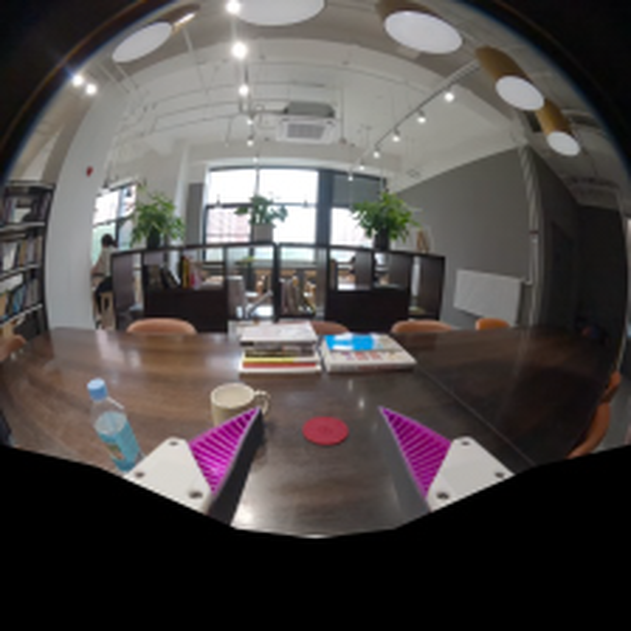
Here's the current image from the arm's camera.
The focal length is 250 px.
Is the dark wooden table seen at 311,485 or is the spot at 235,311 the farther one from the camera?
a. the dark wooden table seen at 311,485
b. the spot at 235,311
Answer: b.
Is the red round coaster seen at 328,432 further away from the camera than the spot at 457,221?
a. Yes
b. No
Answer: b.
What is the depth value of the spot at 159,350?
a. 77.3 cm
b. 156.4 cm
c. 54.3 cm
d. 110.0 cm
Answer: a.
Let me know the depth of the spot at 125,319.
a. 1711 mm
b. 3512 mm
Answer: a.
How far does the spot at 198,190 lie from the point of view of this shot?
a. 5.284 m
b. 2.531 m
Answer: a.
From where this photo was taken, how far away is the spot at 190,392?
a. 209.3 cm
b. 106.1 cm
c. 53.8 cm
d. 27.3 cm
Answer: c.
